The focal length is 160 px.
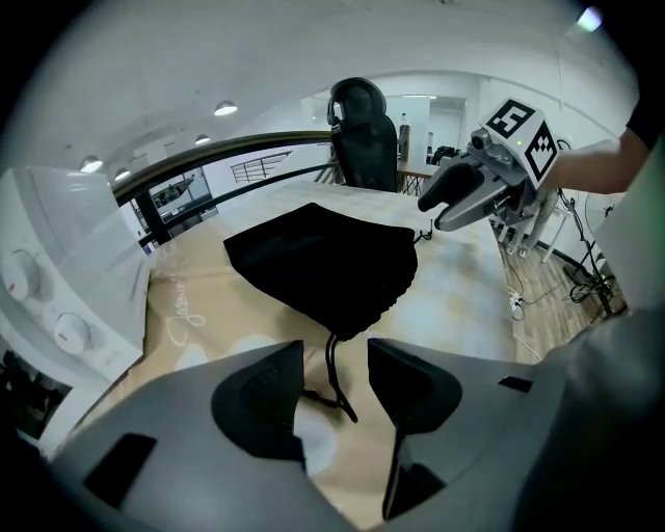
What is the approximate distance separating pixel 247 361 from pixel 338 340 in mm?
95

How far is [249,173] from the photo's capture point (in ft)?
15.818

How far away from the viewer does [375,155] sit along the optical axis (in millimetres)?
457

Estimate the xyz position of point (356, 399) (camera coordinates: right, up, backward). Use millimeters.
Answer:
(18, -103, -97)

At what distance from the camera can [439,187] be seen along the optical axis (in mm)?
179

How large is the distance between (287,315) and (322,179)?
124.00 inches

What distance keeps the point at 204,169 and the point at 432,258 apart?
298.39 inches

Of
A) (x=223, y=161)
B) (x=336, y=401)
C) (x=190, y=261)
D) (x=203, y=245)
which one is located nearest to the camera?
(x=336, y=401)

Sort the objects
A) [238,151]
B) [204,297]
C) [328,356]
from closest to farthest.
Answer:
[328,356]
[204,297]
[238,151]

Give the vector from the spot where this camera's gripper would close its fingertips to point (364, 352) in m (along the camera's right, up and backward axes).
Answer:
(0.019, -0.024, -0.016)

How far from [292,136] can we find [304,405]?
1.014m

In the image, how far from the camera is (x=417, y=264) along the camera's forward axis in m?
0.203

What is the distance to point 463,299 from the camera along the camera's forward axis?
5.99 inches

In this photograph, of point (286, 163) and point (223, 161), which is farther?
point (223, 161)

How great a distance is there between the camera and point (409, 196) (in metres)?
0.445

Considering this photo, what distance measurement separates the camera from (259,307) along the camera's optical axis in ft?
0.561

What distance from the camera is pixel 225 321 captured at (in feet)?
0.513

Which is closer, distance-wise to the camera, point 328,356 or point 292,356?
point 292,356

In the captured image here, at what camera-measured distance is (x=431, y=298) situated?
0.528ft

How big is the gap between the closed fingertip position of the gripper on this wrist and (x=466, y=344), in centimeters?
12.3

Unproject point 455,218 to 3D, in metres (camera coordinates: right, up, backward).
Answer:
(0.140, 0.053, -0.148)

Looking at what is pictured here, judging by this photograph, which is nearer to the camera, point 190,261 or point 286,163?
point 190,261

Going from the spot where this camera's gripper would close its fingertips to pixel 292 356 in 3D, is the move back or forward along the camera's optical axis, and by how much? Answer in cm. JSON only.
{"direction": "back", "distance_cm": 3.6}

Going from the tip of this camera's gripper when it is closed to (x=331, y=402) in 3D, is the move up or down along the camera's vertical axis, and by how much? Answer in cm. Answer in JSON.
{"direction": "down", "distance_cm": 5.1}

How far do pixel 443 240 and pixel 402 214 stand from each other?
124 millimetres

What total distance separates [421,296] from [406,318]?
1.44 inches

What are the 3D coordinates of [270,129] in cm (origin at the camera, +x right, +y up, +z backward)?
(-176.4, 382.5, -341.8)
